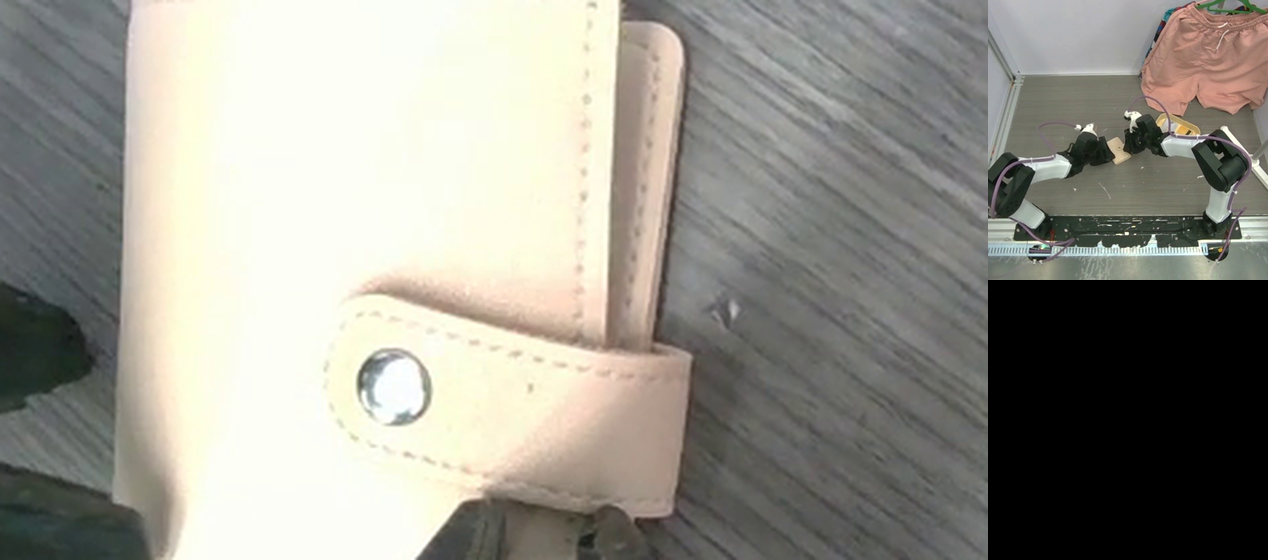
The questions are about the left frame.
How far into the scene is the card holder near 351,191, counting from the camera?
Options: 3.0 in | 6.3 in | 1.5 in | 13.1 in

6.3 in

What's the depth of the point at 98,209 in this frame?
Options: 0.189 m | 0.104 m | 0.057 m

0.189 m

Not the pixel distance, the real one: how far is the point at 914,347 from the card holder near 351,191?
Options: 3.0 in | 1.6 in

3.0 in

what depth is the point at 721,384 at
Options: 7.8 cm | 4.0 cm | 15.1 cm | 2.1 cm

15.1 cm

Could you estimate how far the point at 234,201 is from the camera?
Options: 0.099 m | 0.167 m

0.167 m

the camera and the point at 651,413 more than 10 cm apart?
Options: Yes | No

Yes

